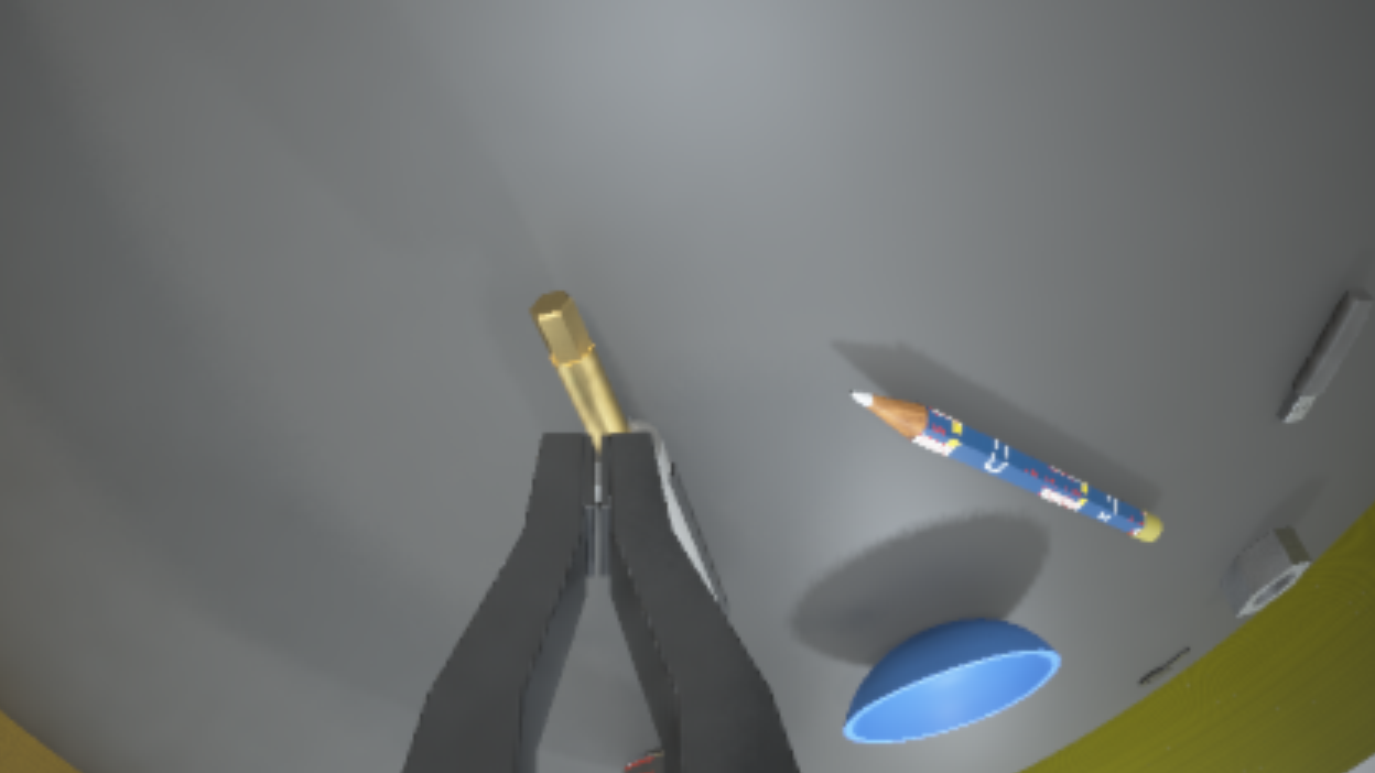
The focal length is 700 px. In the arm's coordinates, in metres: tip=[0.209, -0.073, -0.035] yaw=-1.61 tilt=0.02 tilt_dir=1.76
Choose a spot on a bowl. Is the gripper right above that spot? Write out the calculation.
Bowl: at (950, 692)
Spot straight below the gripper: (597, 438)
Error right in the picture ≈ 0.134 m
Error up in the picture ≈ -0.160 m
Picture right, in the arm's axes = (cos(yaw), sin(yaw)) = (cos(-1.61), sin(-1.61)) = (-0.039, -0.999)
Picture up, in the arm's axes = (-sin(yaw), cos(yaw)) = (0.999, -0.039)
Move = error right * picture right + error up * picture up = 0.134 * (-0.039, -0.999) + (-0.160) * (0.999, -0.039) = (-0.165, -0.128) m
Goal = tip + move = (0.209, -0.073) + (-0.165, -0.128) = (0.044, -0.201) m
Length of the move = sqrt((-0.165)^2 + (-0.128)^2) = 0.209 m
Lined up (within 0.02 m)? 0.209 >= 0.02, so no
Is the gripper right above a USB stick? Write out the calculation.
USB stick: at (1327, 355)
Spot straight below the gripper: (597, 438)
Error right in the picture ≈ 0.208 m
Error up in the picture ≈ 0.004 m
Picture right, in the arm's axes = (cos(yaw), sin(yaw)) = (cos(-1.61), sin(-1.61)) = (-0.039, -0.999)
Picture up, in the arm's axes = (-sin(yaw), cos(yaw)) = (0.999, -0.039)
Move = error right * picture right + error up * picture up = 0.208 * (-0.039, -0.999) + 0.004 * (0.999, -0.039) = (-0.004, -0.208) m
Goal = tip + move = (0.209, -0.073) + (-0.004, -0.208) = (0.205, -0.281) m
Length of the move = sqrt((-0.004)^2 + (-0.208)^2) = 0.208 m
Lined up (within 0.02 m)? 0.208 >= 0.02, so no
